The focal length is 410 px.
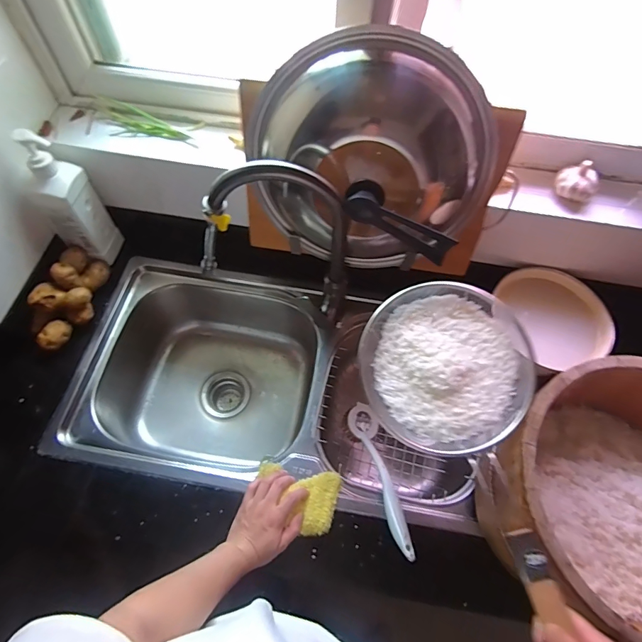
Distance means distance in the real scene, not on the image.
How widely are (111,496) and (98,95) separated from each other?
69.1 cm

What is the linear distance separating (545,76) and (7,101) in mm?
923

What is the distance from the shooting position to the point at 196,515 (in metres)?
0.643

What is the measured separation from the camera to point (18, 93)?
64.3cm

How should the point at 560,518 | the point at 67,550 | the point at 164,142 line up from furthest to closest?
the point at 164,142 → the point at 67,550 → the point at 560,518

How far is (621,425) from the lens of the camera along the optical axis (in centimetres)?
60.3

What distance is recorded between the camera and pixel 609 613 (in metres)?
0.406

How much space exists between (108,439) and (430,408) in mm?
559

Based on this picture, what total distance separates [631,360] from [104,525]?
0.790 m

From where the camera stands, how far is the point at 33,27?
0.631 metres

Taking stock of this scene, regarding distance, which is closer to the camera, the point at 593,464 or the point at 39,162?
the point at 593,464

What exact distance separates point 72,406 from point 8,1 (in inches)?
25.10

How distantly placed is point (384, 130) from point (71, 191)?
53.2cm

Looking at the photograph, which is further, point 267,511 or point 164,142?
point 164,142

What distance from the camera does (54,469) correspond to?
0.668 metres

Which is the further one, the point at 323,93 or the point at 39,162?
the point at 39,162

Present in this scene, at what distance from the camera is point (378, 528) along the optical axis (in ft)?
2.115

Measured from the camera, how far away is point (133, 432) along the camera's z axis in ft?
2.828

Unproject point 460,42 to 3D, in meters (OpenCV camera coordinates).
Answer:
(0.275, -0.552, 0.806)

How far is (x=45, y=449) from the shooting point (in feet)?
2.241

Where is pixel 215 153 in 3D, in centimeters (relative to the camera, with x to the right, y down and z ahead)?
(-18.5, -29.3, 70.8)

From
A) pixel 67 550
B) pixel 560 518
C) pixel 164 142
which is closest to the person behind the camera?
pixel 560 518

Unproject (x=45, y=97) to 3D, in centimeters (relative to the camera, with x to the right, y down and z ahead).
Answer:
(-48.1, -39.1, 70.4)
